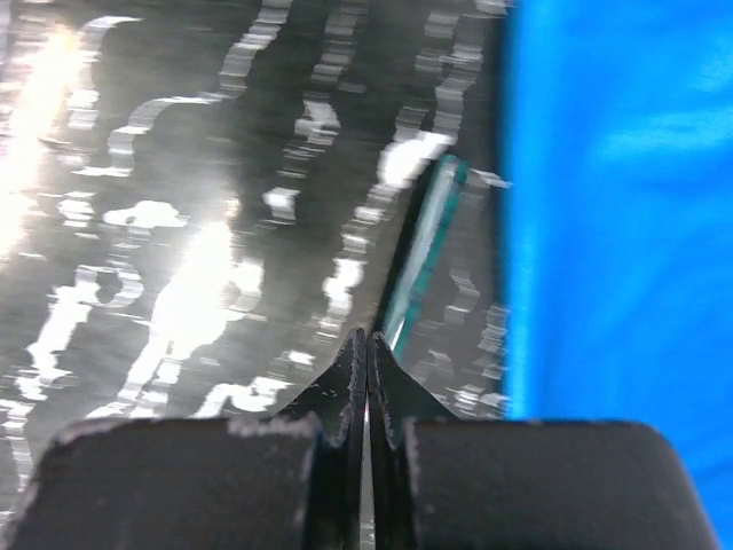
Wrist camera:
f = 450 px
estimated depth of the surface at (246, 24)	149 millimetres.
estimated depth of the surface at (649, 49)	176 millimetres.
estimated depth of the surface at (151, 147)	158 millimetres.
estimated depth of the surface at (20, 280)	167 millimetres.
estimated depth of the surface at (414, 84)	166 millimetres.
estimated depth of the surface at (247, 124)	161 millimetres.
